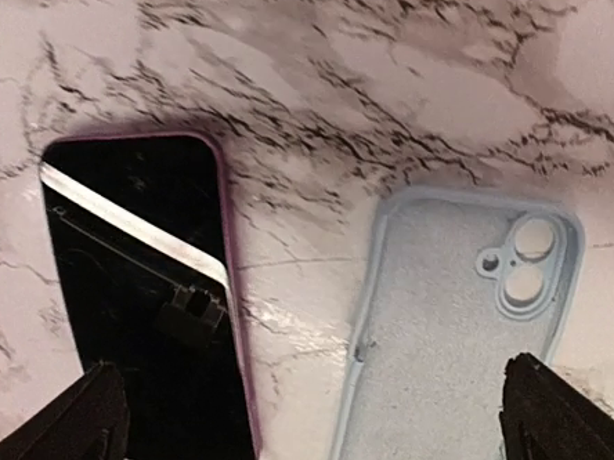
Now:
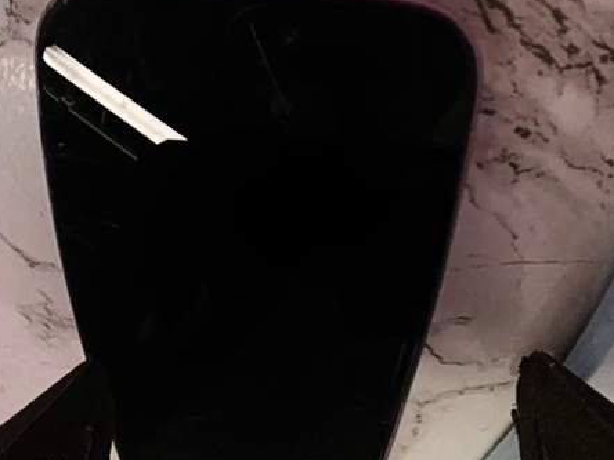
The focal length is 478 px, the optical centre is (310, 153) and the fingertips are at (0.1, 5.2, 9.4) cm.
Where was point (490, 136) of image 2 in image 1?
[251, 188]
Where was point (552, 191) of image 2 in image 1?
[300, 215]
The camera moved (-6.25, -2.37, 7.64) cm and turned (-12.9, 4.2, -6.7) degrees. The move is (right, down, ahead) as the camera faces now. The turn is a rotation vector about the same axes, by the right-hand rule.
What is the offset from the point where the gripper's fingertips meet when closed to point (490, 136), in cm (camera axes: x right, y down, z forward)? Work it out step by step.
In image 1: (251, 188)
Lens distortion: small
Corrected for the turn = (251, 188) rotated by (12.9, -4.2, 6.7) degrees = (217, 70)
Parallax in x = 217 - 490 = -273 px
Pixels from centre = 217 - 310 = -93 px
Depth = (focal length × move right - pixels from centre × move ahead) / parallax = (478 × (-6.25) - (-93) × 7.64) / (-273) = (-2987.5 - (-710.52)) / (-273) = -2276.98 / (-273) = 8.3 cm
Right of the camera ≈ 3.3 cm
Down from the camera ≈ -0.3 cm
From the fingertips = (right, down, depth) - fingertips = (3.3, -0.3, 8.3) - (0.1, 5.2, 9.4) = (3.2, -5.5, -1.1) cm
Between the fingers? no
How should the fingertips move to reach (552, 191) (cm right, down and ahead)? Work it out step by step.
In image 1: (300, 215)
Lens distortion: too large to triangulate
Depth by eye ≈ 8.4 cm
Right of the camera ≈ 4.7 cm
Down from the camera ≈ 0.7 cm
From the fingertips = (right, down, depth) - fingertips = (4.7, 0.7, 8.4) - (0.1, 5.2, 9.4) = (4.6, -4.5, -1.0) cm
Between the fingers? no
